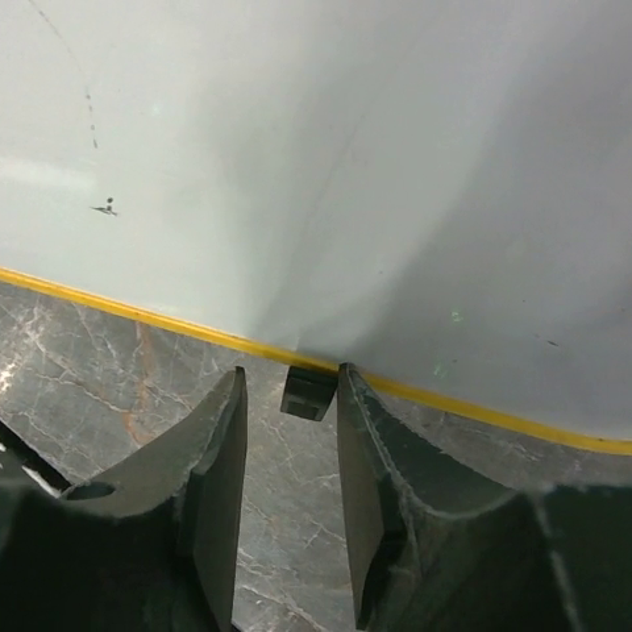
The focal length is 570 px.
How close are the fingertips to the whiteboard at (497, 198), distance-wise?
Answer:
6.9 cm
